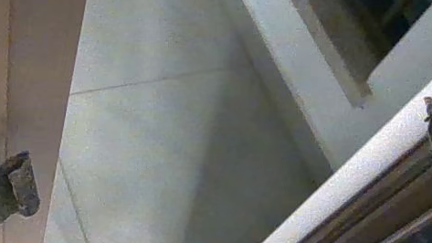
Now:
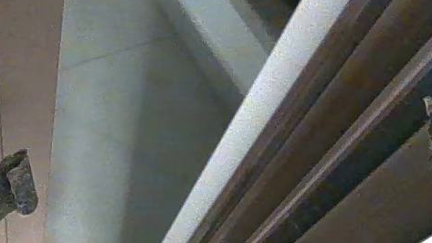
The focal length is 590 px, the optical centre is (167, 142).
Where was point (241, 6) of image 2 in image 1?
[325, 46]
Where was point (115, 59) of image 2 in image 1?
[194, 80]
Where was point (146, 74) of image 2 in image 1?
[221, 98]
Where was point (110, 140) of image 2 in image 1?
[181, 154]
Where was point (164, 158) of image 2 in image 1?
[230, 179]
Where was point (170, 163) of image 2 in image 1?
[235, 185]
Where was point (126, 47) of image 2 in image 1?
[206, 69]
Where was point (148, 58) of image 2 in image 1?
[225, 83]
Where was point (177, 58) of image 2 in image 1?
[252, 87]
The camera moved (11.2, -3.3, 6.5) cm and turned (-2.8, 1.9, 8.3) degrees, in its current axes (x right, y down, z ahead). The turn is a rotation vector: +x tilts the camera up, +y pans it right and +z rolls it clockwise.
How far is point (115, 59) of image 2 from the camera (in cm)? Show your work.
Same point in image 1: (194, 80)
Lens distortion: small
With the camera's turn undone = (194, 80) rotated by (2.8, -1.9, -8.3) degrees = (163, 49)
Shift in x = 163 - 115 = 48 px
Pixels from centre = 163 - 167 = -4 px
Depth = (focal length * move right - pixels from centre * move ahead) / shift = (590 * 11.2 - (-4) * 6.5) / 48 = (6608 - (-26)) / 48 = 6634 / 48 = 138.2 cm
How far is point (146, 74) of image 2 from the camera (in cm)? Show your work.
Same point in image 1: (221, 98)
Lens distortion: small
With the camera's turn undone = (221, 98) rotated by (2.8, -1.9, -8.3) degrees = (193, 63)
Shift in x = 193 - 146 = 47 px
Pixels from centre = 193 - 167 = 26 px
Depth = (focal length * move right - pixels from centre * move ahead) / shift = (590 * 11.2 - 26 * 6.5) / 47 = (6608 - 169) / 47 = 6439 / 47 = 137.0 cm
